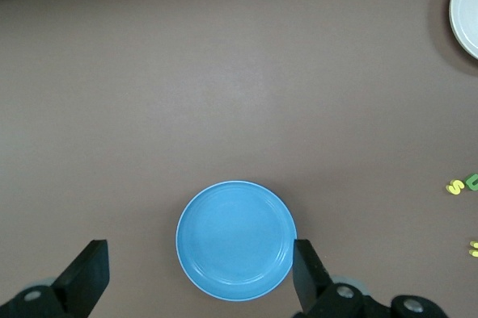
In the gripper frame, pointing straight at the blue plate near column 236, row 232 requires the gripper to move down.
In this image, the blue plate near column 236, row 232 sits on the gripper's right.
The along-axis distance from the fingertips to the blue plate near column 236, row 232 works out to 35.3 cm.
